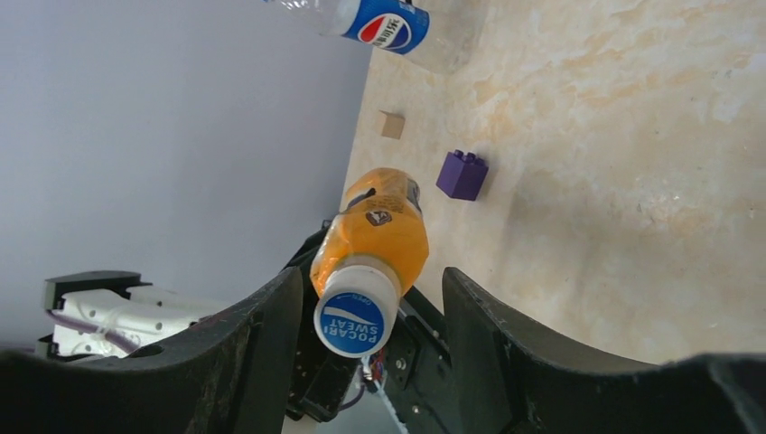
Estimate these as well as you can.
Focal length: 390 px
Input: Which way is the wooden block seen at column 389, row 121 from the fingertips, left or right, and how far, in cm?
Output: Probably 1.4 cm to the right.
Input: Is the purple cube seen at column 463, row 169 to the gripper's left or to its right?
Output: Easy: right.
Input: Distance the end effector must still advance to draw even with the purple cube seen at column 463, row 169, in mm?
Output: 201 mm in the pointing direction.
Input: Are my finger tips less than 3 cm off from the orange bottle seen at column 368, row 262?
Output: Yes
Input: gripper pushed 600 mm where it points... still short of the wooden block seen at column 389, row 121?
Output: No
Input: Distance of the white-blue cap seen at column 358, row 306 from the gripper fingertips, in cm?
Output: Around 1.4 cm to the white-blue cap seen at column 358, row 306.
